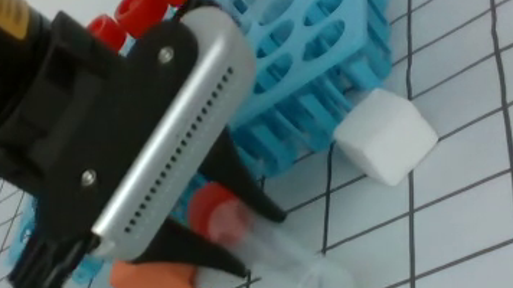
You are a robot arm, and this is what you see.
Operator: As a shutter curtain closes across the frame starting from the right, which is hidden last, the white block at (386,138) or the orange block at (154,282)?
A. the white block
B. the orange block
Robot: B
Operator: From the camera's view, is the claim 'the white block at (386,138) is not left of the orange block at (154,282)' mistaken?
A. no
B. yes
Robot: A
